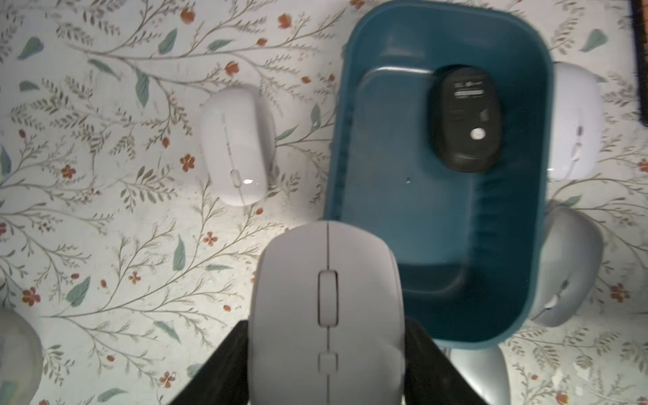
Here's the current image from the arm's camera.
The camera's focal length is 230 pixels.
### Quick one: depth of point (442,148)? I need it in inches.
Around 8.1in.

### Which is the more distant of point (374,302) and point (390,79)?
Point (390,79).

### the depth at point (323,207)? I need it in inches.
Around 9.3in.

